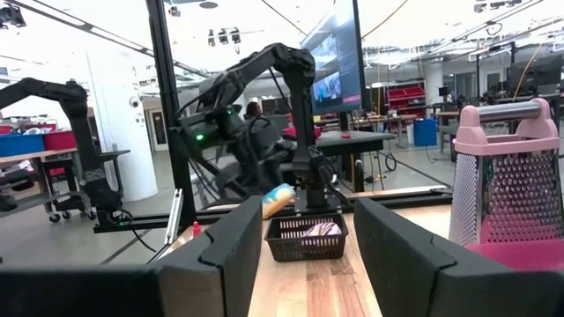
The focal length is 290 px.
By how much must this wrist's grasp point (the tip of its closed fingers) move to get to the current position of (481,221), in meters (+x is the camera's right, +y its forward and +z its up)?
(0.279, 0.302, -0.071)

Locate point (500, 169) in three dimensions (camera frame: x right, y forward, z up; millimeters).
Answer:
(305, 396, -14)

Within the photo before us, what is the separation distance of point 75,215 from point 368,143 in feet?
13.66

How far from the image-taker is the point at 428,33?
4840 millimetres

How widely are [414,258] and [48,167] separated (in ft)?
14.90

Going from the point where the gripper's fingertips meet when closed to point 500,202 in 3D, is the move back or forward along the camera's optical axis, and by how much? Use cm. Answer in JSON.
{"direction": "forward", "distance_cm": 29.2}

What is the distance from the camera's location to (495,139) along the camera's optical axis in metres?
0.41

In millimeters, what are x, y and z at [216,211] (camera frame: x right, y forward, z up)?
(-194, 846, -154)

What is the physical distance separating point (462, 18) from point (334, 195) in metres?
5.52

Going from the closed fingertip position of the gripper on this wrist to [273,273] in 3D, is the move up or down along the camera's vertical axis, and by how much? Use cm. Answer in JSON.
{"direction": "down", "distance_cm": 18.4}

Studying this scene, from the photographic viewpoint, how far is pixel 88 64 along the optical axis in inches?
139.01

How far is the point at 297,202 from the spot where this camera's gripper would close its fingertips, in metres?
0.69

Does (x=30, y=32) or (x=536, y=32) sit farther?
(x=536, y=32)

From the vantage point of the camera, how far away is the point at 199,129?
0.51m

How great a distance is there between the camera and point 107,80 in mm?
3628

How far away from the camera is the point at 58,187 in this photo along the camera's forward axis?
3619 millimetres

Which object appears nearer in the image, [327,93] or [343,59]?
[343,59]

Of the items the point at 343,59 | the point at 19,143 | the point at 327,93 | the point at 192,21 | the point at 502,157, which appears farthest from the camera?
the point at 192,21

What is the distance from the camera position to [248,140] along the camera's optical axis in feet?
1.78

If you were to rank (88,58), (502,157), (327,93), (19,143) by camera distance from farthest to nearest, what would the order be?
(88,58) → (19,143) → (327,93) → (502,157)

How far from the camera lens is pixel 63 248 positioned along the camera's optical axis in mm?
2846

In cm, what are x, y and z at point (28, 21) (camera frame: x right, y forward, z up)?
(-313.5, 350.9, 171.3)

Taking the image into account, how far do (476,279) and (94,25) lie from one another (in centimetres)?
469.4

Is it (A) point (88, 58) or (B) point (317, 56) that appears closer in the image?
(B) point (317, 56)

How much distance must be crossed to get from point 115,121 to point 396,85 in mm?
4462

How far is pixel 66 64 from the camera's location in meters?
3.69

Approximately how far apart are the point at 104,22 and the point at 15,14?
0.91 meters
